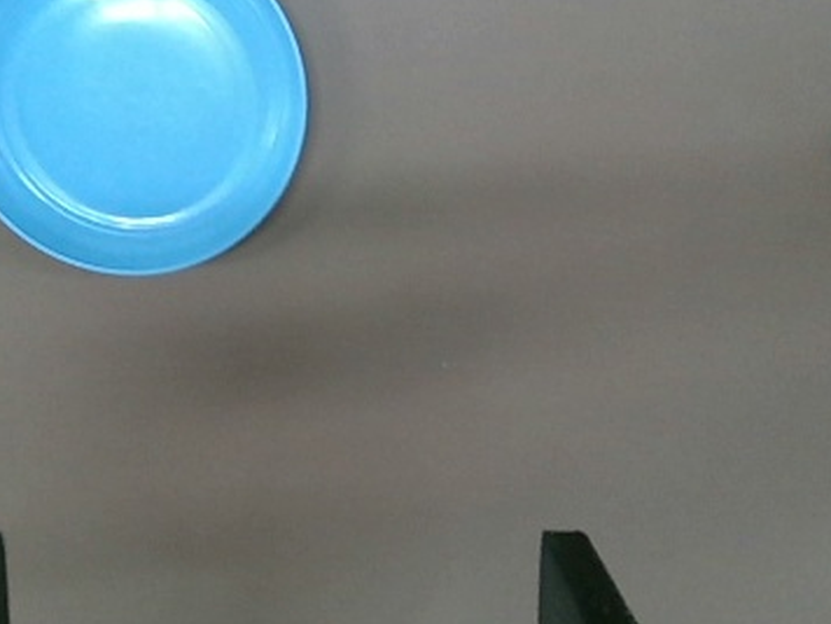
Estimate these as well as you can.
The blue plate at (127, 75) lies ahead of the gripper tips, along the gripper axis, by 13.9 in.
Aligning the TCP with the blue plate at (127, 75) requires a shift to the left.
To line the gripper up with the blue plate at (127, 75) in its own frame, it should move 4.2 in to the left and 4.2 in up.
